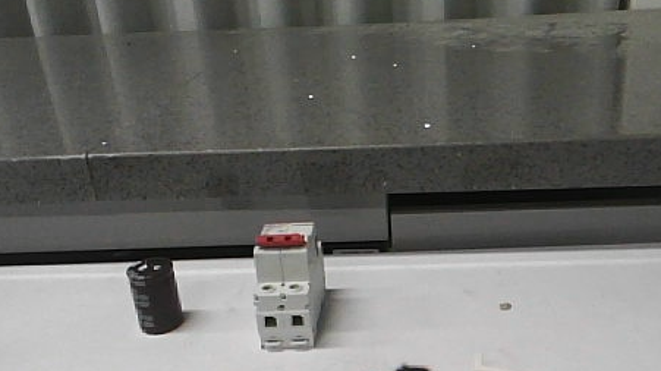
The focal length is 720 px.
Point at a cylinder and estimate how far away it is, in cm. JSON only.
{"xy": [156, 295], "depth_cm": 48.9}
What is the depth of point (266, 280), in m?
0.471
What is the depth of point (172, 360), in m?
0.473
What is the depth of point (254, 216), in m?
0.583
